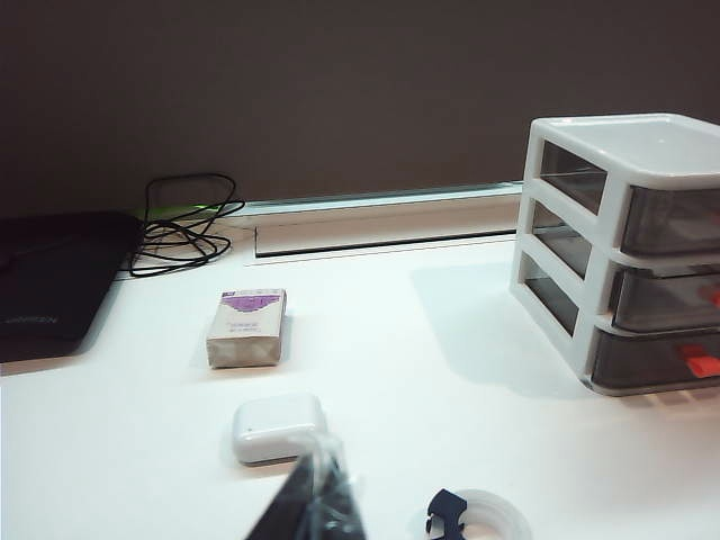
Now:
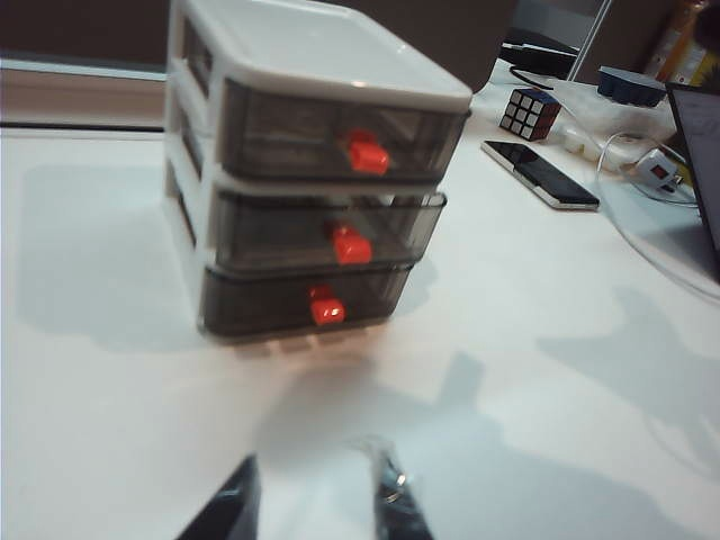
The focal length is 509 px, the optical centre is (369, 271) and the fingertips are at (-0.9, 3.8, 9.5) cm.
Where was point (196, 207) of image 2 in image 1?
[580, 284]
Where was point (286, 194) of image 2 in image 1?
[674, 265]
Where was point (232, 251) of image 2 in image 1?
[627, 315]
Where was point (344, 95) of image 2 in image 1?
out of view
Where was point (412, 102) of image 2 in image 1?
out of view
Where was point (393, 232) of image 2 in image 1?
out of view
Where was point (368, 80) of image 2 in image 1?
out of view
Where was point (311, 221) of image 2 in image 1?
[692, 286]
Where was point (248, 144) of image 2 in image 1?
[642, 230]
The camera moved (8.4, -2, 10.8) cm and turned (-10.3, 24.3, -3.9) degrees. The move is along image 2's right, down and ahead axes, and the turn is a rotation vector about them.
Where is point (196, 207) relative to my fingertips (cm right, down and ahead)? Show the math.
Match in image 1: (580, 284)
Lens distortion: small
With the camera's turn undone = (580, 284) rotated by (10.3, -24.3, 3.9) degrees = (355, 199)
Disparity in x = 355 - 196 = 159 px
Pixels from centre = 355 - 369 = -14 px
Depth = (focal length × move right - pixels from centre × move ahead) / disparity = (509 × 8.4 - (-14) × 10.8) / 159 = (4275.6 - (-151.2)) / 159 = 4426.8 / 159 = 27.8 cm
Right of the camera = (x - centre x) × depth / focal length = (196 - 369) × 27.8 / 509 = -9.4 cm
Down from the camera = (y - centre y) × depth / focal length = (207 - 271) × 27.8 / 509 = -3.5 cm
From the fingertips = (right, down, depth) - fingertips = (-9.4, -3.5, 27.8) - (-0.9, 3.8, 9.5) = (-8.5, -7.3, 18.3) cm
If I closed now, would that point be between the fingertips? no
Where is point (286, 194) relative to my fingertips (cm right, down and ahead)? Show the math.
Match in image 1: (674, 265)
Lens distortion: small
With the camera's turn undone = (674, 265) rotated by (10.3, -24.3, 3.9) degrees = (433, 190)
Disparity in x = 433 - 286 = 147 px
Pixels from centre = 433 - 369 = 64 px
Depth = (focal length × move right - pixels from centre × move ahead) / disparity = (509 × 8.4 - 64 × 10.8) / 147 = (4275.6 - 691.2) / 147 = 3584.4 / 147 = 24.4 cm
Right of the camera = (x - centre x) × depth / focal length = (286 - 369) × 24.4 / 509 = -4.0 cm
Down from the camera = (y - centre y) × depth / focal length = (194 - 271) × 24.4 / 509 = -3.7 cm
From the fingertips = (right, down, depth) - fingertips = (-4.0, -3.7, 24.4) - (-0.9, 3.8, 9.5) = (-3.1, -7.5, 14.9) cm
If I closed now, would that point be between the fingertips? no
